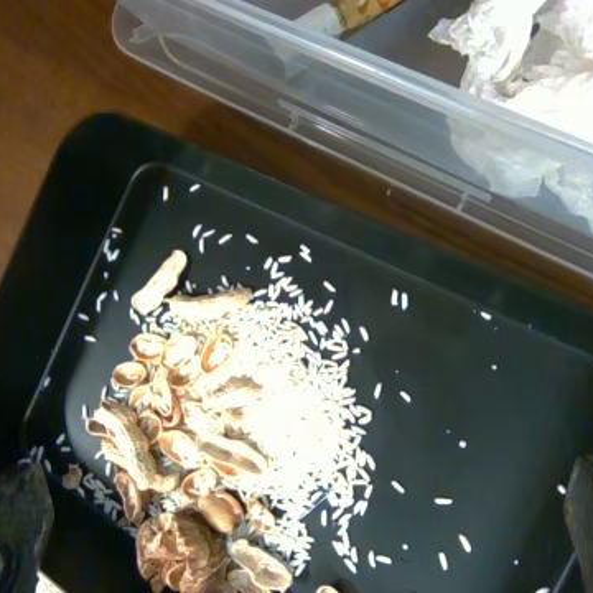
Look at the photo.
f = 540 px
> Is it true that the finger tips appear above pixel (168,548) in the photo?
Yes
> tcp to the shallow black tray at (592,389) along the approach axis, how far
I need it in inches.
3.6 inches
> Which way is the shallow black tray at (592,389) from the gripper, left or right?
Right
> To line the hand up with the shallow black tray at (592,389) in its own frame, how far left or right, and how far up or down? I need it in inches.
Right: 4.1 inches and down: 1.8 inches
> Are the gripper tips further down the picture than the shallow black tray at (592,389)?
Yes
